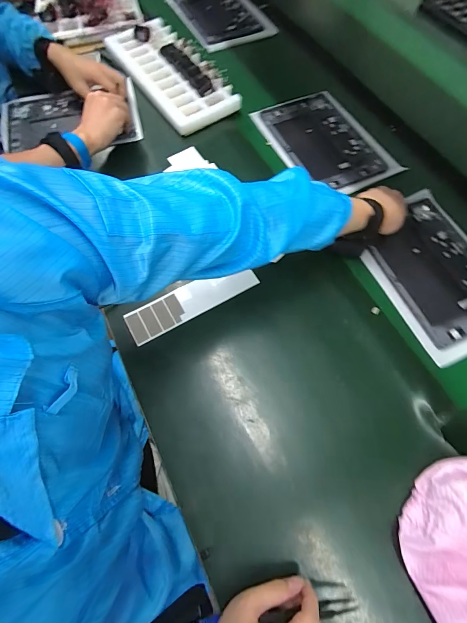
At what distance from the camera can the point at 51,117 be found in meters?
0.69

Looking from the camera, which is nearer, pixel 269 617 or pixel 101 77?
pixel 269 617

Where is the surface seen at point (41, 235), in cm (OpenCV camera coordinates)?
(-12.7, -5.0, 20.4)

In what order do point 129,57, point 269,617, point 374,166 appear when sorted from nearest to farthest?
point 269,617, point 374,166, point 129,57

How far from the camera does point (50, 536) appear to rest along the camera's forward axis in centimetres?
21.3

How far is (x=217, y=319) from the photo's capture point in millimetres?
489

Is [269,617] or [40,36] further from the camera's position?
[40,36]

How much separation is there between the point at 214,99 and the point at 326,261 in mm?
432

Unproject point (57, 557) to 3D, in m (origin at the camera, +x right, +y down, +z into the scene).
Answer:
(-0.133, 0.186, 0.234)

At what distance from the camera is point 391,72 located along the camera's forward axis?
0.79 meters

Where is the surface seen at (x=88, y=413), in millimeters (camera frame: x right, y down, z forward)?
(-139, 97, 295)

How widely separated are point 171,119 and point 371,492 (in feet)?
2.47

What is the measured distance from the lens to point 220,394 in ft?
1.46

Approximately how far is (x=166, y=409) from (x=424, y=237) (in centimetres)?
52.8

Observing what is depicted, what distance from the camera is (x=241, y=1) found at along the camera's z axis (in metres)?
0.87

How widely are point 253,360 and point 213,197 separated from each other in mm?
242

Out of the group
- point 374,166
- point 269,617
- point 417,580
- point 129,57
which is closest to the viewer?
point 269,617

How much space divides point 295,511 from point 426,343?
312 millimetres

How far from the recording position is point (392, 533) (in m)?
0.38

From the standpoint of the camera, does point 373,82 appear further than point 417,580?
Yes

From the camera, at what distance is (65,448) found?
0.26 m

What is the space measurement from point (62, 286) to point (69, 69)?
2.225ft

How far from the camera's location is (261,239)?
1.191 feet
